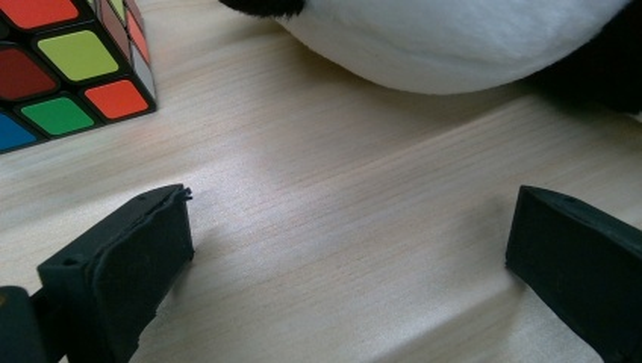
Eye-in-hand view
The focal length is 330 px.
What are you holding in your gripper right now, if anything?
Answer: Nothing; the gripper is open and empty.
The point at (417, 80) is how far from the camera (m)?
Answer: 0.086
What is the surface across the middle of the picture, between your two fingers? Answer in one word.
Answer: Table
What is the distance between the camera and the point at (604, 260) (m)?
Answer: 0.061
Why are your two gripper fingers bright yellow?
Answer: They aren't yellow; they're black.
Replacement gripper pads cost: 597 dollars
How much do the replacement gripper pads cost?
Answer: The replacement gripper pads cost 597 dollars.
